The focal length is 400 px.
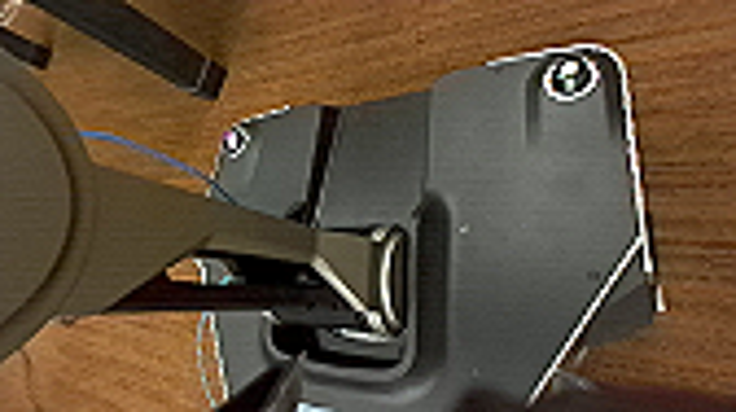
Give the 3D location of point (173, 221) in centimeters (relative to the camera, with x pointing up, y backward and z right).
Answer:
(-0.9, -22.8, -11.2)

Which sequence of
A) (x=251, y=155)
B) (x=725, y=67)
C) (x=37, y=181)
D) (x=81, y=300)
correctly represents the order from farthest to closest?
(x=251, y=155), (x=725, y=67), (x=81, y=300), (x=37, y=181)

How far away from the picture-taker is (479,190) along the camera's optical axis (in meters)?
0.475

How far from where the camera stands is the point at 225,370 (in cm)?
61.2

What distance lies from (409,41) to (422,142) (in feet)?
0.934

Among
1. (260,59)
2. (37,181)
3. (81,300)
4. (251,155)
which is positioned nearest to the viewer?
(37,181)

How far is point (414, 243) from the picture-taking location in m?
0.447

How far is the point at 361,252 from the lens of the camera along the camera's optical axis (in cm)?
40.6

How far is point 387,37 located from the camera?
77.8 centimetres

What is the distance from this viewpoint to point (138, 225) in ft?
0.681

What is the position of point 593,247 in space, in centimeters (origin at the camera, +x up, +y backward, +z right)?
(-4.3, -40.4, 23.2)

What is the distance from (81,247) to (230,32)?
3.280 ft

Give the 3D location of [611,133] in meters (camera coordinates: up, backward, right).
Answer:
(0.079, -0.432, 0.267)

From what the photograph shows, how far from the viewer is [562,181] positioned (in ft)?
1.440

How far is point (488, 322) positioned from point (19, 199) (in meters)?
0.402

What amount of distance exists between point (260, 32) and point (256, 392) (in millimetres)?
1012

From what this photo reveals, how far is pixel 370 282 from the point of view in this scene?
0.410 m

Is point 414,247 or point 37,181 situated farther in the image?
point 414,247

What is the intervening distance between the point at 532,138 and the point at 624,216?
5.17 inches

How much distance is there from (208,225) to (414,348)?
277mm

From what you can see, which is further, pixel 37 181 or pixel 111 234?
pixel 111 234

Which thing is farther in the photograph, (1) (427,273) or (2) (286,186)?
(2) (286,186)

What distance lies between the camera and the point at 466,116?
51.4 centimetres
